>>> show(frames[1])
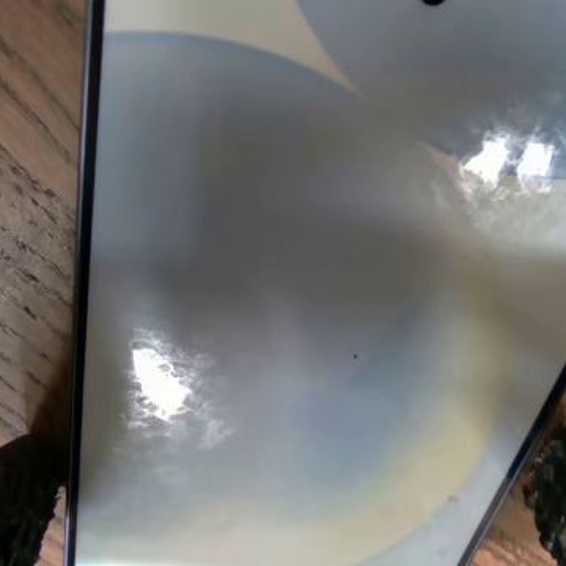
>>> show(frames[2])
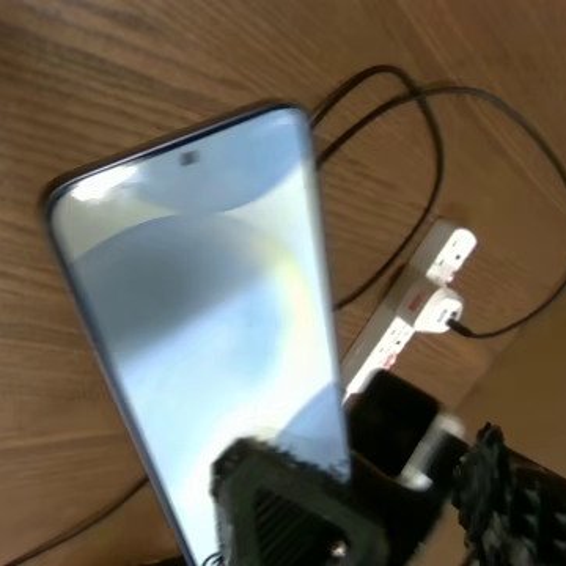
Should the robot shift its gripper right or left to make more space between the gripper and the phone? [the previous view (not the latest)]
left
